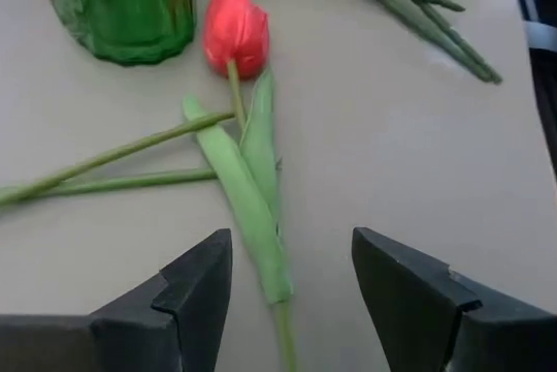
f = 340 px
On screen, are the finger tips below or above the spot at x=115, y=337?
above

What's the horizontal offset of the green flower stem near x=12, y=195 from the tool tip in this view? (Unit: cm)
10.6 to the left

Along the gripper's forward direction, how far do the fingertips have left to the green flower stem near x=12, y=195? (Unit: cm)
2.3

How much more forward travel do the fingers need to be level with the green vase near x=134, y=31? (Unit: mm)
69

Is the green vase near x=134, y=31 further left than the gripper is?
yes

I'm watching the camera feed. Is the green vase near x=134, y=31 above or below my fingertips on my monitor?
above

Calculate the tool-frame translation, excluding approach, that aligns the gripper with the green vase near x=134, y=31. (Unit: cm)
6.7 to the left, then 7.1 up

